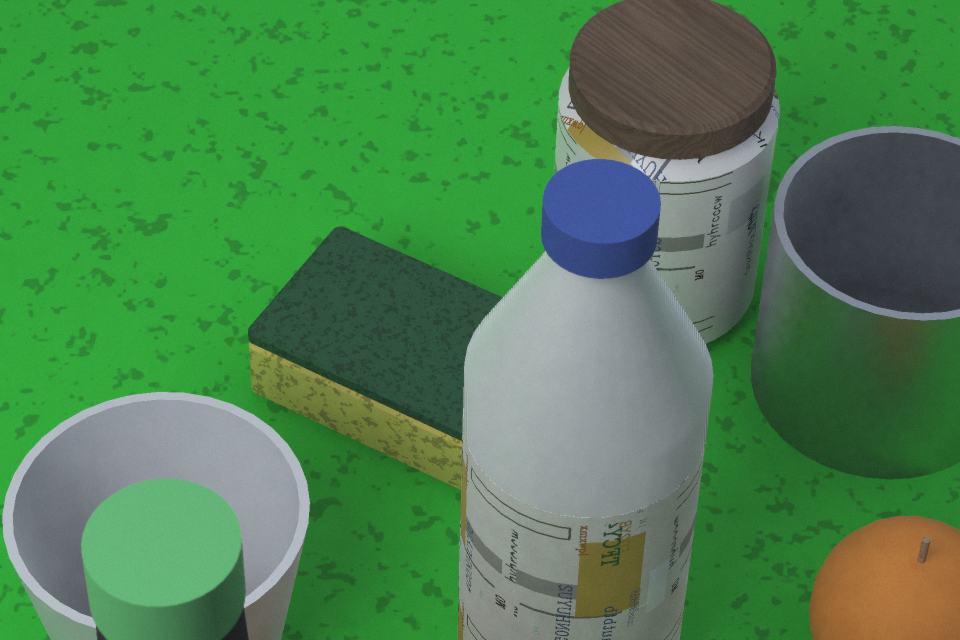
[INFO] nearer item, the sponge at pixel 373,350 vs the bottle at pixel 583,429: The bottle.
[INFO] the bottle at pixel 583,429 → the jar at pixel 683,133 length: 17.8 centimeters.
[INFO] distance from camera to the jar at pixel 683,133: 85.3 centimeters.
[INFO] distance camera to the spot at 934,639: 80.0 centimeters.
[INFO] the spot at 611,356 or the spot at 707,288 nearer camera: The spot at 611,356.
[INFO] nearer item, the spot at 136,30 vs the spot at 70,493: The spot at 70,493.
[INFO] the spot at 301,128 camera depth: 100.6 centimeters.
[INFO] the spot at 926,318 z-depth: 84.1 centimeters.
